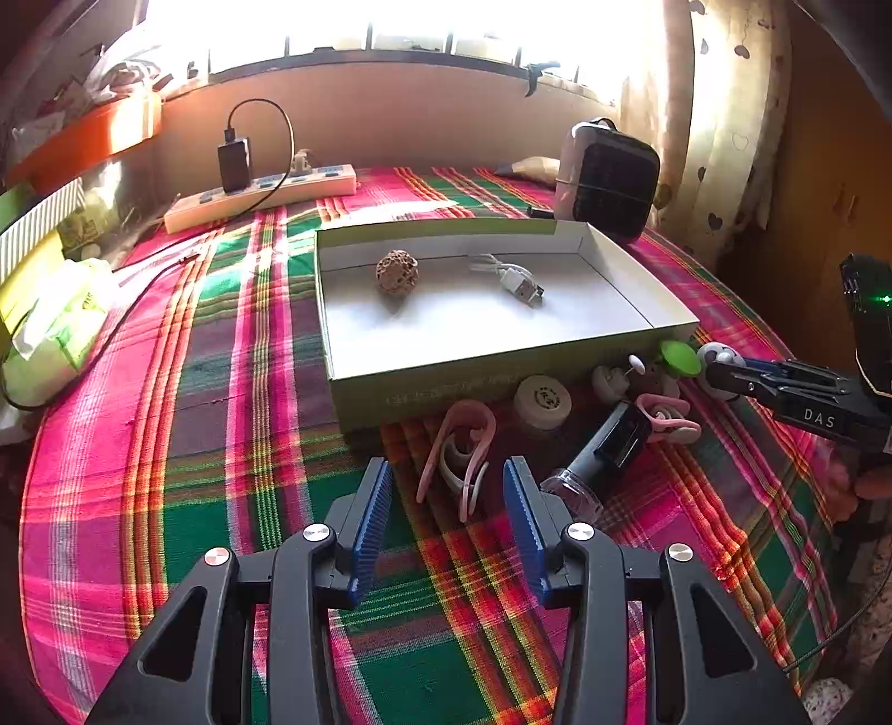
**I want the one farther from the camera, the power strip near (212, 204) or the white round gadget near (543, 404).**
The power strip.

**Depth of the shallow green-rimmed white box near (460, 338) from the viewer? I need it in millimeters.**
200 millimeters.

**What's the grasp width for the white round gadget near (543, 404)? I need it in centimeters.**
2.6 centimeters.

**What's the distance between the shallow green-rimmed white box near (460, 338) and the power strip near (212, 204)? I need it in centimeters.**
35.6 centimeters.

